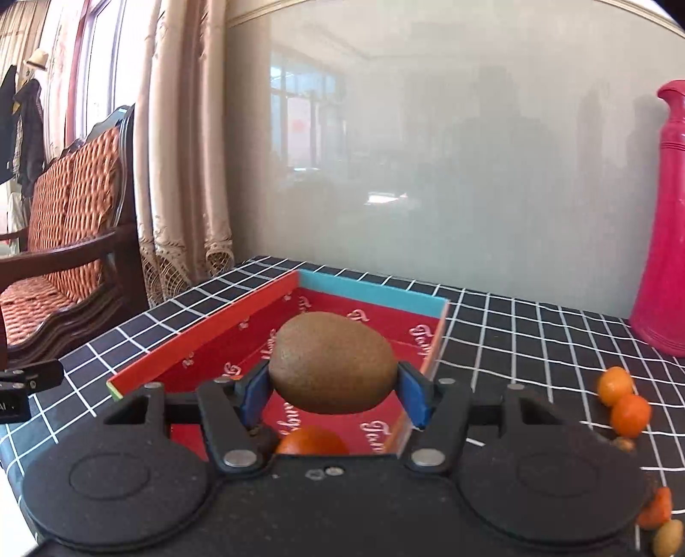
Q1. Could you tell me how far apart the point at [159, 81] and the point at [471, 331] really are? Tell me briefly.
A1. Roughly 66.3cm in a straight line.

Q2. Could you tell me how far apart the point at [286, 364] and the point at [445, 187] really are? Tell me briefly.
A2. Roughly 42.9cm in a straight line.

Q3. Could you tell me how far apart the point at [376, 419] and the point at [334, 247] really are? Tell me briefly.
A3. Roughly 39.4cm in a straight line.

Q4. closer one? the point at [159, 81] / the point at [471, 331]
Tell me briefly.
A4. Looks like the point at [471, 331].

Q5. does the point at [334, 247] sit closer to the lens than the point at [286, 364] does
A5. no

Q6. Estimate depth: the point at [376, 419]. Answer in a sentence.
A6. I'd estimate 22.0cm.

